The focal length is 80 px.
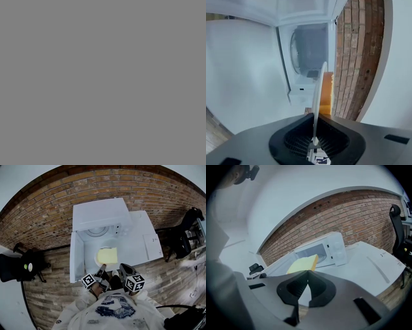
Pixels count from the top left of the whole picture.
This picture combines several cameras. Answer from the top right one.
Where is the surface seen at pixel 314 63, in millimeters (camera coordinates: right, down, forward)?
(45, -146, 589)

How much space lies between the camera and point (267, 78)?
0.868 ft

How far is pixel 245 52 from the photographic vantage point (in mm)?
165

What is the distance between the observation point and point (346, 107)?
0.862 m

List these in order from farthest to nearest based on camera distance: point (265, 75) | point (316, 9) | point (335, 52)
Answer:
point (335, 52) > point (265, 75) > point (316, 9)

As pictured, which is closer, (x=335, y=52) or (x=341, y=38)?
(x=335, y=52)

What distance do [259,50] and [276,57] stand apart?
0.108 m

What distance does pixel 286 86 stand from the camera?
0.416m

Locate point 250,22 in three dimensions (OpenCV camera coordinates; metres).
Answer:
(-0.174, -0.169, 0.159)

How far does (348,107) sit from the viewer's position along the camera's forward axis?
2.820ft

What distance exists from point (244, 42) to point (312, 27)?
41.6 centimetres

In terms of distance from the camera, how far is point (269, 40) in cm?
25.7

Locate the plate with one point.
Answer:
[316,90]

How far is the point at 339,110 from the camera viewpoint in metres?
0.912

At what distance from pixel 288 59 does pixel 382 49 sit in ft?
2.238

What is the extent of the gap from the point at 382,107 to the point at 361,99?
0.829ft

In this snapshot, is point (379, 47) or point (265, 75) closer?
point (265, 75)

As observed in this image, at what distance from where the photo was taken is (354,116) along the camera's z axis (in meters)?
0.945
